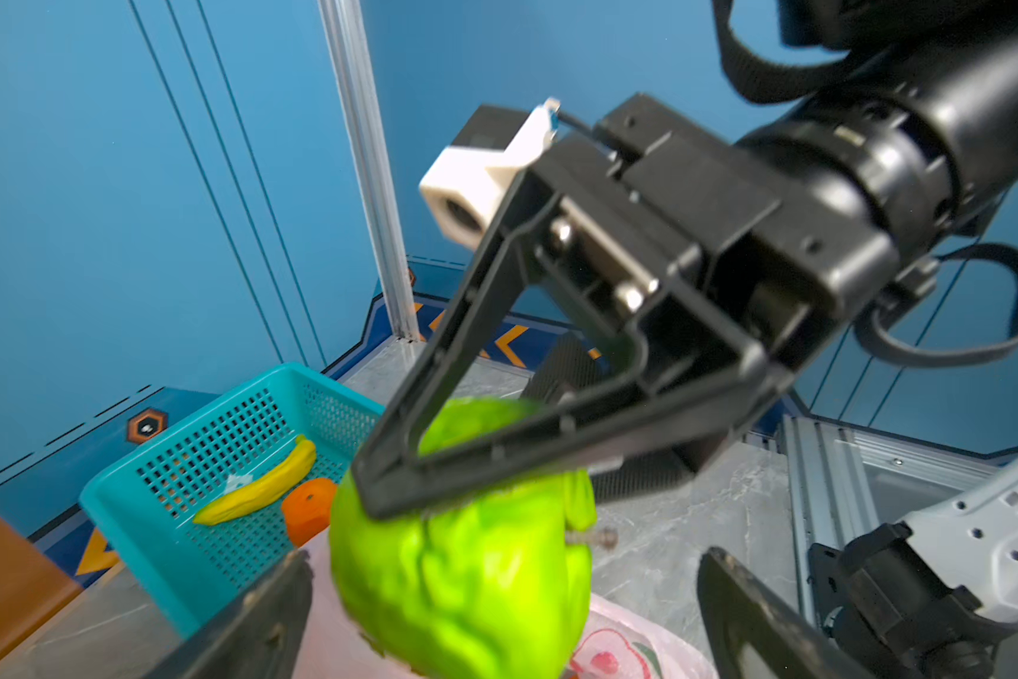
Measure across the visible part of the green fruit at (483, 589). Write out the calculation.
True size ≈ 5.9 cm
Edge pixels: (339, 592), (589, 588)
Size in pixels = sqrt((589 - 339)^2 + (592 - 588)^2) = 250 px
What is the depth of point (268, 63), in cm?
55.0
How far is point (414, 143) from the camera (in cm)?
68.0
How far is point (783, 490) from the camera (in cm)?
51.8
